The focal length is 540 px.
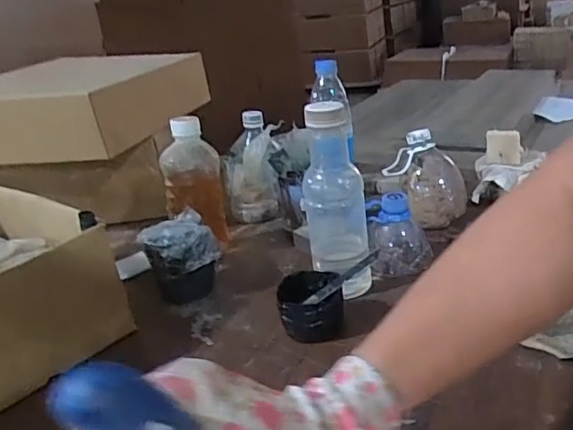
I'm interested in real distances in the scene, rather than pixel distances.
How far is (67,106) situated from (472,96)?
43.16 inches

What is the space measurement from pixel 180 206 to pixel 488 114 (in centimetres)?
95.0

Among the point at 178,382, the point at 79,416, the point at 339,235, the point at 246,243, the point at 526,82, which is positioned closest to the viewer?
the point at 79,416

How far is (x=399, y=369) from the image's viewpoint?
0.884 ft

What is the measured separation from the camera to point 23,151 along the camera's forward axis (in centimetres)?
73.5

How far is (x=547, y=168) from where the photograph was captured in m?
0.310

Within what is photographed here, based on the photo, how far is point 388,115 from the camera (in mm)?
1620

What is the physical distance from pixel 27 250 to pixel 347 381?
0.423 m

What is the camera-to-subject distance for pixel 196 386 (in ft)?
0.785

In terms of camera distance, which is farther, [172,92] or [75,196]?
[172,92]

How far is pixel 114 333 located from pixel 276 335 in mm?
158

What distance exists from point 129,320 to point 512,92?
4.170ft

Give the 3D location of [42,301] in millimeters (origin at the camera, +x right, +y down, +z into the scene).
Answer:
(-201, 74, 509)

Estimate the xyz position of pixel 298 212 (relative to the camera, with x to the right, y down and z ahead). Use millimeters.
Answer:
(19, -3, 738)

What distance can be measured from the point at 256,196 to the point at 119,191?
0.651ft

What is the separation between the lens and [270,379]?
498 millimetres

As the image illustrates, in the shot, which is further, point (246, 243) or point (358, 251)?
point (246, 243)

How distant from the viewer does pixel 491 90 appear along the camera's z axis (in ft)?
4.862

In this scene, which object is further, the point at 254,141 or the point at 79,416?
the point at 254,141

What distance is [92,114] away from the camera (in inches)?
27.72

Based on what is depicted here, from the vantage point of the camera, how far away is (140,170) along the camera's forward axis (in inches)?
33.68

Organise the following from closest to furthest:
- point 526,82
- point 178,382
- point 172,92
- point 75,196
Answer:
1. point 178,382
2. point 75,196
3. point 172,92
4. point 526,82

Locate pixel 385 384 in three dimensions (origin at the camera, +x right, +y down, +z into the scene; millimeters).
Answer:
(50, 86, 267)
